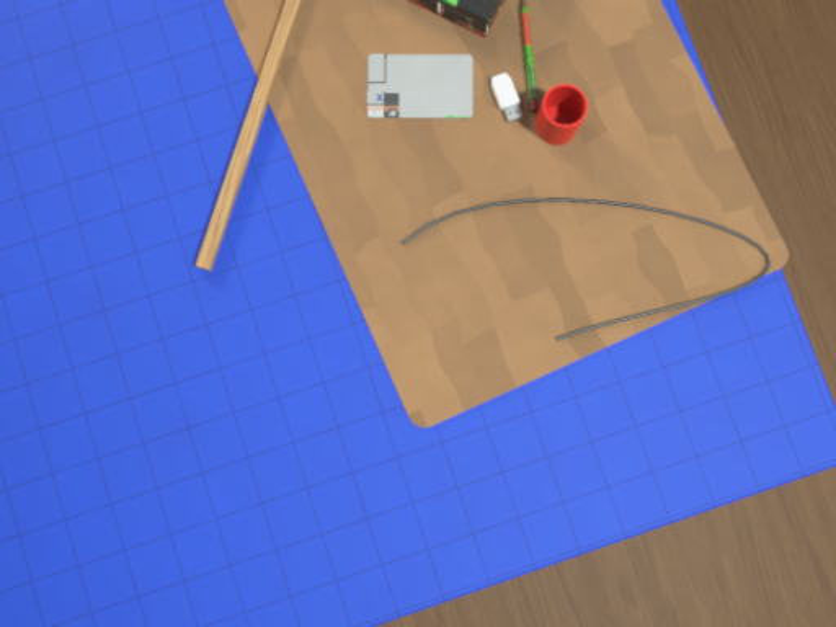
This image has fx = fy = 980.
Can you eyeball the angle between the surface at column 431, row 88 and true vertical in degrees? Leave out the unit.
90
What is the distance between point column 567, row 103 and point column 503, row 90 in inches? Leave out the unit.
2.1
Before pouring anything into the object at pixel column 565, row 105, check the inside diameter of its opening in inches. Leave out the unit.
1.2
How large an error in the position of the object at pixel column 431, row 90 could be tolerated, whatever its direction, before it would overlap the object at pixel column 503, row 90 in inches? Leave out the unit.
0.6
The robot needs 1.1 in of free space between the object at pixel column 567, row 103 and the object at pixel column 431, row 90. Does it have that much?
yep
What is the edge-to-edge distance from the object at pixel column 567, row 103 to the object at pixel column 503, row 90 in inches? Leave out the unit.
0.5
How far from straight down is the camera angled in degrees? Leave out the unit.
8
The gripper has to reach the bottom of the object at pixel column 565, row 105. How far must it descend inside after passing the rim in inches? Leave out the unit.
1.6
